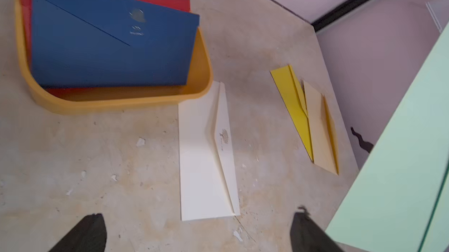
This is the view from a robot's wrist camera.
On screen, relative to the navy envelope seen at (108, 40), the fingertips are lower.
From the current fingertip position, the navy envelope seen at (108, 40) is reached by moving 10cm left, 1cm up and 22cm forward.
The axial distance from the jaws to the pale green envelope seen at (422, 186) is 7cm.
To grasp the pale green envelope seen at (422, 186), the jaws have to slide right.
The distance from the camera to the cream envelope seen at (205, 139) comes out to 40cm.
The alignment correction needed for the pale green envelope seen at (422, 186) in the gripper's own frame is 17cm right and 5cm down.
